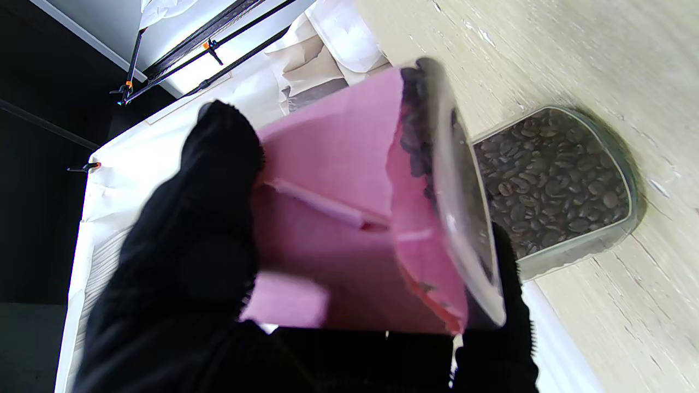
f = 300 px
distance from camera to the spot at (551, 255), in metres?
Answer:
0.193 metres from the camera.
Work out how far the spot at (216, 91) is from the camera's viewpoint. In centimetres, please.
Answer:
The spot at (216, 91) sits about 116.9 centimetres away.
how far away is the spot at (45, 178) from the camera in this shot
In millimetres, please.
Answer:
That's 2188 millimetres.
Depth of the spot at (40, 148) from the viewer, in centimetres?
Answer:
About 222.6 centimetres.
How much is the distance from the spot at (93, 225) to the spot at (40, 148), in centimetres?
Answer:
They're about 189.1 centimetres apart.
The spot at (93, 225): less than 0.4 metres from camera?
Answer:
Nope
